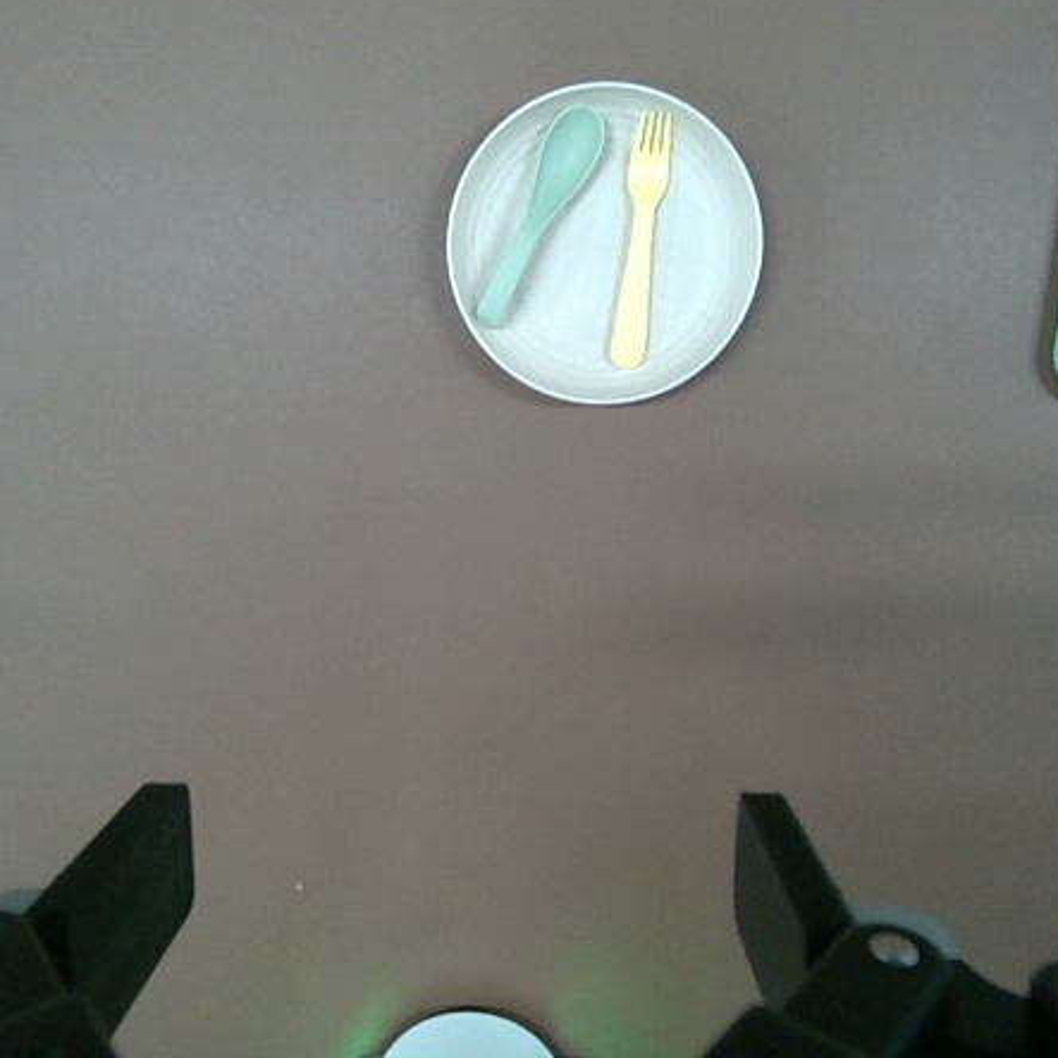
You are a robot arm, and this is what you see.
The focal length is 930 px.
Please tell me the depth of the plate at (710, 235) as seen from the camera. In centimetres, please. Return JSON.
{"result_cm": 60.2}
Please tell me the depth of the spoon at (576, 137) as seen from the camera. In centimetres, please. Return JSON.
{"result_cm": 57.9}
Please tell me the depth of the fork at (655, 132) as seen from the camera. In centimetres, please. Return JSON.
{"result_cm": 58.6}
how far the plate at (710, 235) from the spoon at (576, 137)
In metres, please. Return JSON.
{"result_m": 0.107}
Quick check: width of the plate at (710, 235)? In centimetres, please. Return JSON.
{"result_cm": 20.1}
